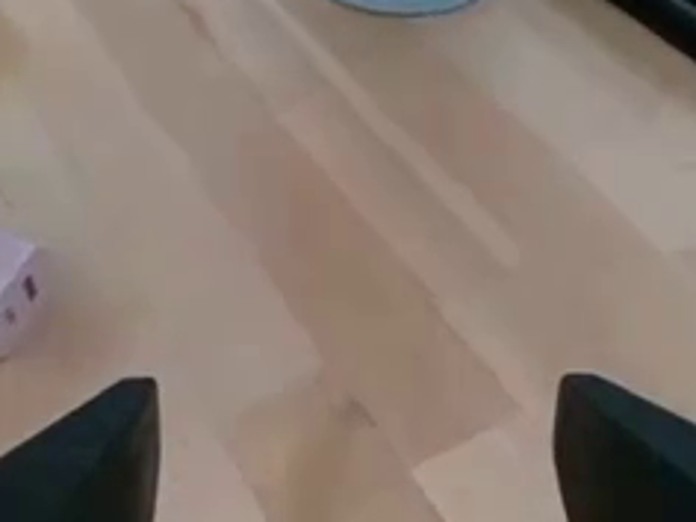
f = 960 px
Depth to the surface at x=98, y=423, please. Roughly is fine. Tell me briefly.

Maybe 90 mm.

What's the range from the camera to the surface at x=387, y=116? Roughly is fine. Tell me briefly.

Maybe 433 mm.

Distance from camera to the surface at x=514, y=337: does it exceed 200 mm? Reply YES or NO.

YES.

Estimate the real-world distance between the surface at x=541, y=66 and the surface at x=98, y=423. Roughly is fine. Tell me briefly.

405 mm or so.

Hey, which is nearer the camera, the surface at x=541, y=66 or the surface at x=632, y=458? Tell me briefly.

Should be the surface at x=632, y=458.

